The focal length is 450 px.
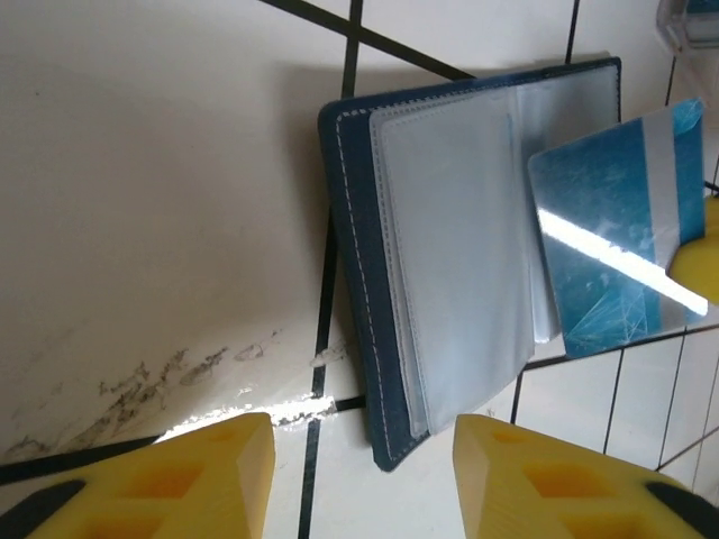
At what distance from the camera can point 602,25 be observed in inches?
7.09

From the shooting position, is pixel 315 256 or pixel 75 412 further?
pixel 315 256

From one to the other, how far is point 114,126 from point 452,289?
3.79 inches

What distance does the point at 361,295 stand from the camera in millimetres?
113

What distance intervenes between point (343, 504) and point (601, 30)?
0.670ft

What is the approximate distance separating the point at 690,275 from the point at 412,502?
126mm

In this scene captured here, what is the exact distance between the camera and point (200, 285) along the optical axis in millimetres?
98

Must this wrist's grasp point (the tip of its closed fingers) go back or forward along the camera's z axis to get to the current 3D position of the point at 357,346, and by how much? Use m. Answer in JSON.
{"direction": "forward", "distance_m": 0.034}

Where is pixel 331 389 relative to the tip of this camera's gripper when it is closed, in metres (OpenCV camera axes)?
(-0.009, -0.001, 0.031)

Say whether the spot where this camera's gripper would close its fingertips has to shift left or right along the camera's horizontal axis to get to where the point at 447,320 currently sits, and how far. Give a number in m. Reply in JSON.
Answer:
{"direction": "right", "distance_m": 0.026}

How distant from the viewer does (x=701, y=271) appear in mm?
152

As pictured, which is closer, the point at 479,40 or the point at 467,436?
the point at 467,436

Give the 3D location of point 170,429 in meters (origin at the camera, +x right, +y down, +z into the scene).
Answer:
(-0.042, 0.035, 0.098)

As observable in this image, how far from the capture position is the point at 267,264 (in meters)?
0.107

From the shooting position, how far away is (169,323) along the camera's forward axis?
9.5 centimetres

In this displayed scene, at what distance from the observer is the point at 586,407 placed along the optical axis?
0.227 m

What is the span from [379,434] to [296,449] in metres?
0.024

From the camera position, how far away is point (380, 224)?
113 mm

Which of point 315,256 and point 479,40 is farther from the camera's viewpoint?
point 479,40

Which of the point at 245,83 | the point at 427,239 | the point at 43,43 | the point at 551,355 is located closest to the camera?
the point at 43,43

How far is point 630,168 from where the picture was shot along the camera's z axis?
14.5 cm

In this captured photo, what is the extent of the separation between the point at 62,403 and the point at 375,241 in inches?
2.96

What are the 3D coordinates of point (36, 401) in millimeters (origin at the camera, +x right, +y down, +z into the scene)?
(-60, 24, 82)

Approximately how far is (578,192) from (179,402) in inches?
5.33

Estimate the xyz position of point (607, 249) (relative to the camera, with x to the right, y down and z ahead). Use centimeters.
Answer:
(8.8, -0.8, 15.6)

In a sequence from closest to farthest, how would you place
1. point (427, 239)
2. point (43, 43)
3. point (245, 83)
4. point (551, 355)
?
point (43, 43), point (245, 83), point (427, 239), point (551, 355)

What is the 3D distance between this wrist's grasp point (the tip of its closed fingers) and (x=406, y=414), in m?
0.042
